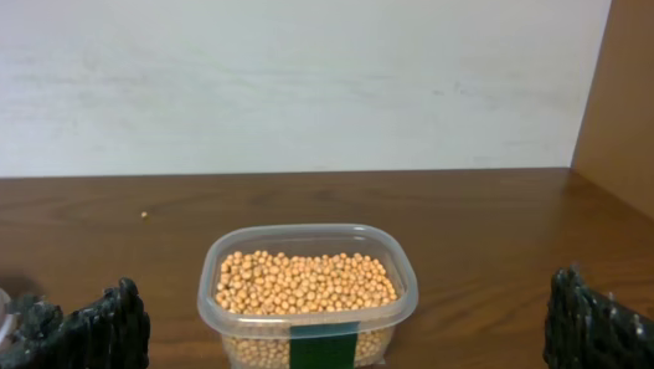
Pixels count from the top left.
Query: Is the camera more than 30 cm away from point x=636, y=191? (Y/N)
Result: Y
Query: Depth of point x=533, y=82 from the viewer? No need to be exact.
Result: Estimated at 63 cm.
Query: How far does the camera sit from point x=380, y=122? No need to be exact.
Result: Estimated at 62 cm.
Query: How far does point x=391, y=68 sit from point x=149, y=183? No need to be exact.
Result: That's roughly 39 cm.
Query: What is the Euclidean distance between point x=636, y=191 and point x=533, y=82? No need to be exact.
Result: I get 22 cm.
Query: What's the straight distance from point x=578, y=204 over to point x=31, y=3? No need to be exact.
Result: I'd say 78 cm.
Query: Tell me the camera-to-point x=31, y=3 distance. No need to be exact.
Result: Roughly 50 cm.
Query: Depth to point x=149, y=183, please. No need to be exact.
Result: About 59 cm from the camera.
